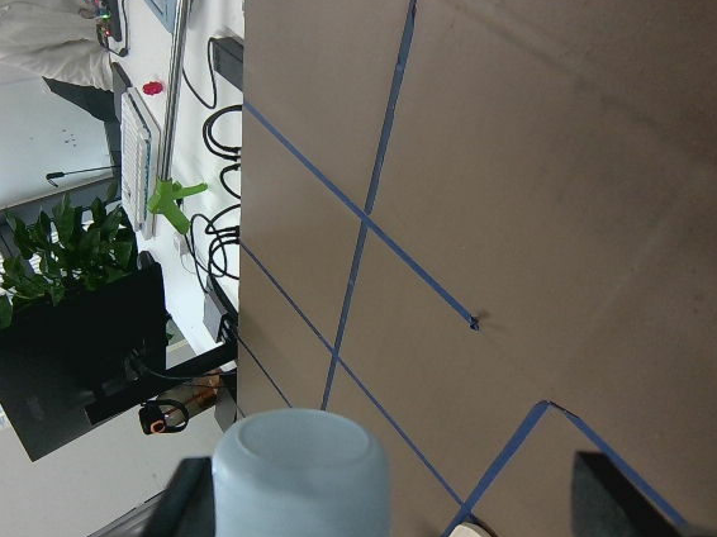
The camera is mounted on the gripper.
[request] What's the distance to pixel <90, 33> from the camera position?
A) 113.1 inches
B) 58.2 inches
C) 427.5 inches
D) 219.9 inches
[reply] B
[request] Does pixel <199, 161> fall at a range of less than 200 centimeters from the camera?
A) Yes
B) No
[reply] A
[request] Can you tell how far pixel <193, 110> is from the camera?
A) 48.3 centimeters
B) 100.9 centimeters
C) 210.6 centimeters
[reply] B
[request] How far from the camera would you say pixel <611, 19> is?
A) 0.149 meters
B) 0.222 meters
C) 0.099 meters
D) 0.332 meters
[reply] D
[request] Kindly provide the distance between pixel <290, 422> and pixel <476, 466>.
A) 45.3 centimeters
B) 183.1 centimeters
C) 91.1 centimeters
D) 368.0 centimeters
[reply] A
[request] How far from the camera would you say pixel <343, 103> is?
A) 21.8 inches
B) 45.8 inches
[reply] A
